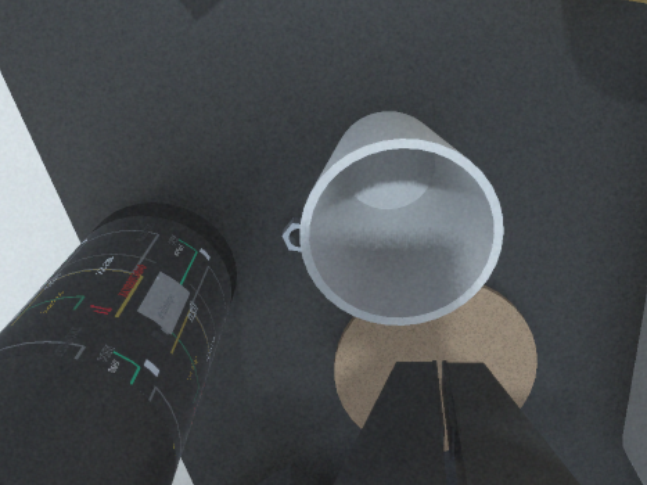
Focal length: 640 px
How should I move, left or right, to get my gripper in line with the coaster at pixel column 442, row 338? right
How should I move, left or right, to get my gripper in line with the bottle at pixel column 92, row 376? left
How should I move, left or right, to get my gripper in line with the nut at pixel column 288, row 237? left
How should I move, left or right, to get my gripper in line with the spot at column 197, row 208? left
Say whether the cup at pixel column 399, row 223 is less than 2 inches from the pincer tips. no
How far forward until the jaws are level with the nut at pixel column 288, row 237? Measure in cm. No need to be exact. 14 centimeters
